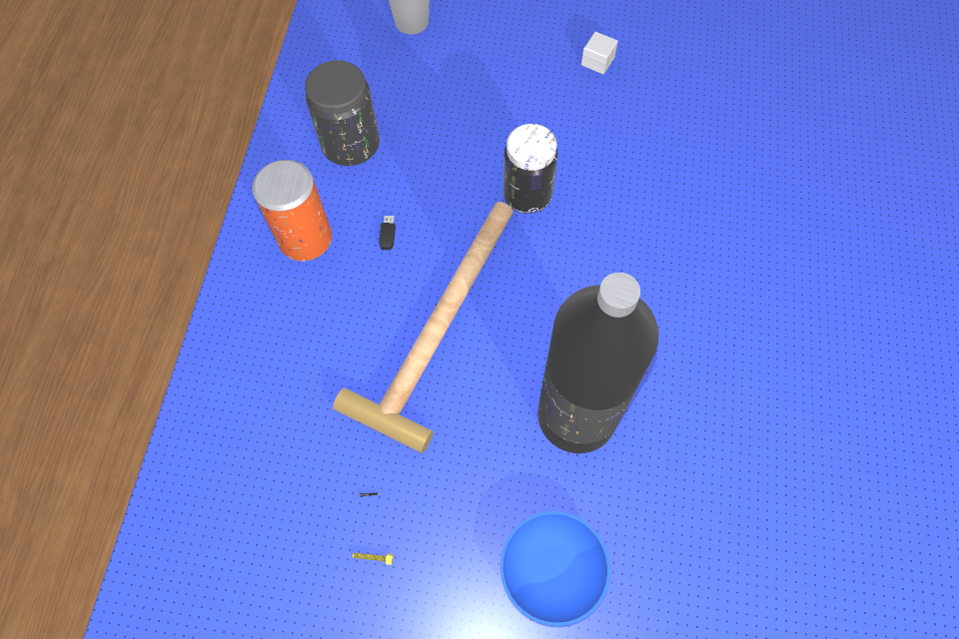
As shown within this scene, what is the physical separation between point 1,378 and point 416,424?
1388 millimetres

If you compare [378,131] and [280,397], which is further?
[378,131]

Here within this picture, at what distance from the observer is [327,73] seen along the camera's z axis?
92.1 cm

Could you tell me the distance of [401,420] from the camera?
84.3cm

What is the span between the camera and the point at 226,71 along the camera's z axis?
2146 millimetres

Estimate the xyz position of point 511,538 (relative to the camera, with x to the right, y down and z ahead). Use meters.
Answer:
(0.032, 0.219, 0.786)

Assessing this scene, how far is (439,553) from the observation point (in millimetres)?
811

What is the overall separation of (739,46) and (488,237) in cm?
46.8

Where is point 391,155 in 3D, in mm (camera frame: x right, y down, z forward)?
(-114, -212, 1014)

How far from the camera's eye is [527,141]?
891mm

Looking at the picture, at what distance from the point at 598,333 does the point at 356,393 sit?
345 mm

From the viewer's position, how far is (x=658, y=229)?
96.5 cm

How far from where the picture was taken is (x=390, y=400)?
2.795 ft

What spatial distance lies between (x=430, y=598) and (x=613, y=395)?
0.970 feet

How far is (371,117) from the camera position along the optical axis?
0.954m

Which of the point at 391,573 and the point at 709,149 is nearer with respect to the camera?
the point at 391,573

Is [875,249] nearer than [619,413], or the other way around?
[619,413]
